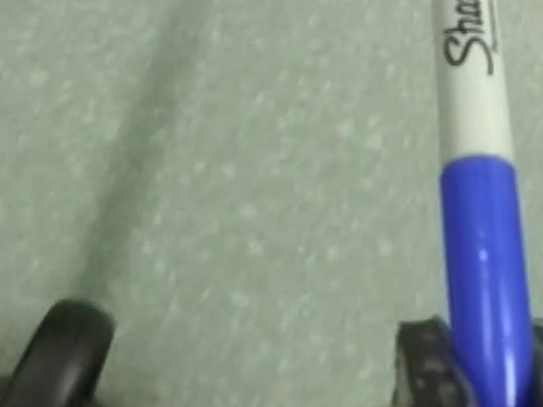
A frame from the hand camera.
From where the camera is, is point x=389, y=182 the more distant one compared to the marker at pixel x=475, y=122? Yes
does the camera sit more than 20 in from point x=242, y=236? No
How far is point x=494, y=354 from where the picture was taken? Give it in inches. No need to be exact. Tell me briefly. 6 in from the camera.
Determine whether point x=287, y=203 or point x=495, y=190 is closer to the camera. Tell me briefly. Point x=495, y=190, by the look of it.
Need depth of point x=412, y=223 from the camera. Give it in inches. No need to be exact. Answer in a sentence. I'd estimate 12 in.
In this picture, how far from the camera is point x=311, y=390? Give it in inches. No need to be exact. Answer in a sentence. That's 12 in.
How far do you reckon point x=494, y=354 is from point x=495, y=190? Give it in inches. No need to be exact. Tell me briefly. ~1 in
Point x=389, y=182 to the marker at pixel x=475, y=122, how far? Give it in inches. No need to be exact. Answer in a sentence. It's about 5 in.
